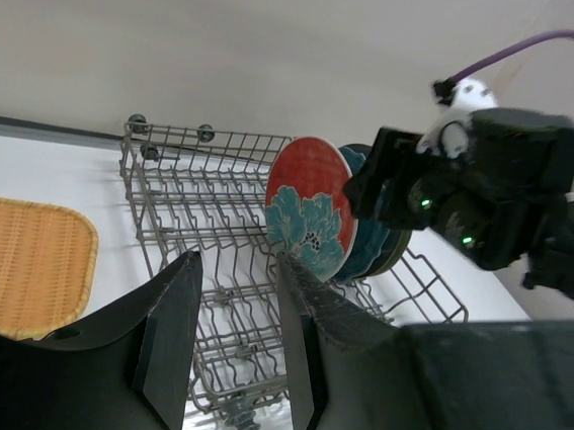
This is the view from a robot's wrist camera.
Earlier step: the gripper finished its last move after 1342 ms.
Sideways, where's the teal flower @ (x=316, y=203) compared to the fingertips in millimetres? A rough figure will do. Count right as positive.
95
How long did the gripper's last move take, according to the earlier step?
1342 ms
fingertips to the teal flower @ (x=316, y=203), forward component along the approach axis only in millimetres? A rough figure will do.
276
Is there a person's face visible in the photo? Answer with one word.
No
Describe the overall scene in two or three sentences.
A metal wire rack stands on a white surface with a few round, plate-like items upright at its far end, the front one decorated with a flower. Two dark gripper fingers reach in from the bottom, and a blurry black mechanical device with a purple cable is at the right. An orange-tan item with a scalloped edge lies at the left.
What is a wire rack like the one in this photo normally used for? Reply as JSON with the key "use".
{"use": "holding dishes upright to drain and dry"}
